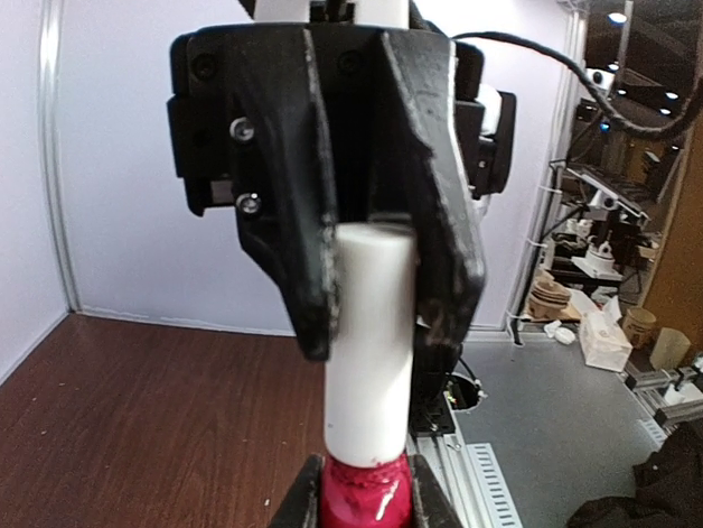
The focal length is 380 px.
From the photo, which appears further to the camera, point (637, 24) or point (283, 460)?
point (637, 24)

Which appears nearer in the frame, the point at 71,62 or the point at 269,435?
the point at 269,435

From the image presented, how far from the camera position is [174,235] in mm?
689

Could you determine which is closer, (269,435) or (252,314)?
(269,435)

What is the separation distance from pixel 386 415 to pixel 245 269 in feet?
2.265

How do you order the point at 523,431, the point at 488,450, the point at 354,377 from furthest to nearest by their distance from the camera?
the point at 523,431 > the point at 488,450 > the point at 354,377

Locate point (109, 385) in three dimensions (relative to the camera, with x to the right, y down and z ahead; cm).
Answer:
(-40.6, 19.7, 51.9)

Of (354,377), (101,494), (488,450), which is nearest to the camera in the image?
(354,377)

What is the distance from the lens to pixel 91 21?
520 millimetres

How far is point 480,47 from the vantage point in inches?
22.74

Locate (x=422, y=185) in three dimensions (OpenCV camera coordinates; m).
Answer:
(0.012, -0.013, 0.062)

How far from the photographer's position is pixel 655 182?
2501mm

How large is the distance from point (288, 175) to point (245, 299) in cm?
71.5

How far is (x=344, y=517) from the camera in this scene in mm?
63

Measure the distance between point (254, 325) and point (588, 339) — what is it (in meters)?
0.724

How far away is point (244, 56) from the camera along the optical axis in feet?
0.241

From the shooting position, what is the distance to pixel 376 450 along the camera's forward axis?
63mm

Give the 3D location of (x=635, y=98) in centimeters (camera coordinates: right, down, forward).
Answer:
(325.9, -195.9, 322.7)

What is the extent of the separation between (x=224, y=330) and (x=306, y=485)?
2.277 feet

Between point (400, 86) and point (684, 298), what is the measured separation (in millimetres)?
2935

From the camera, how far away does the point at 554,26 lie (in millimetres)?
553

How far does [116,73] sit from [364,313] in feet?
2.542

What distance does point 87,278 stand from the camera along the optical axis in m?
0.717
